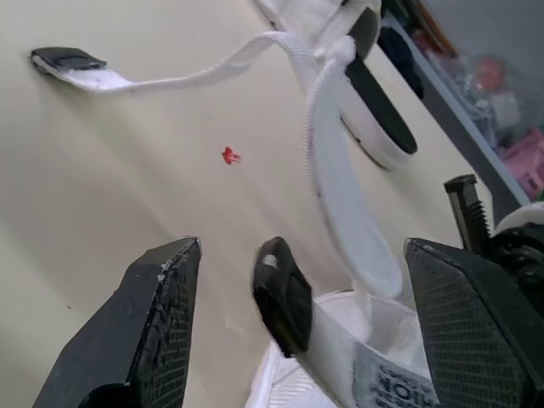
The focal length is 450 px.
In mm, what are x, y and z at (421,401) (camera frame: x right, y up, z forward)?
(37, -49, 110)

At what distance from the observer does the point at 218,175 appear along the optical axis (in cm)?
21.9

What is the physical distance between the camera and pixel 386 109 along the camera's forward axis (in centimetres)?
42.2

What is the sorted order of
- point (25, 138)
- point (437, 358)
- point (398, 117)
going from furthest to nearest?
point (398, 117) → point (25, 138) → point (437, 358)

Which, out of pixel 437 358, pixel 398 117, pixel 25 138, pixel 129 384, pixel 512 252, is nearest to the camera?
pixel 129 384

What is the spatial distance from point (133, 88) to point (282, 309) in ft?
0.404

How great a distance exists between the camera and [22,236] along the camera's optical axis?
0.425ft

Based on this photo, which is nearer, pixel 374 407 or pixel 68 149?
pixel 374 407

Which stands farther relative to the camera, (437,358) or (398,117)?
(398,117)

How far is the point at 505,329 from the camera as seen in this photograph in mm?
64

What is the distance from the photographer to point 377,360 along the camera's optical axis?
0.379 ft

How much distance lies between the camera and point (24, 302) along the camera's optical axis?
119 mm

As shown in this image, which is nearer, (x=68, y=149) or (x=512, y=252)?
(x=68, y=149)

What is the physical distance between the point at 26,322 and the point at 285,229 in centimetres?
14.0

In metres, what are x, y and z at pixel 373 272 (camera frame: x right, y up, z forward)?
(0.031, -0.021, 0.137)

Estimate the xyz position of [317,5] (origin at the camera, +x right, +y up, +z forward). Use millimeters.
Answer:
(38, 168, 385)

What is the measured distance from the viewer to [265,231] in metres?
0.221

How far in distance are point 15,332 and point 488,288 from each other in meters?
0.111

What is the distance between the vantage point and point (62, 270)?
0.133 meters

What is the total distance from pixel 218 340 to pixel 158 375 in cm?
10.0

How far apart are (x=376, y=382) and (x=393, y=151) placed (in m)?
0.306

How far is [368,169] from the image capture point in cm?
38.0

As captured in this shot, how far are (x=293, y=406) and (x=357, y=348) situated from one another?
0.038 m
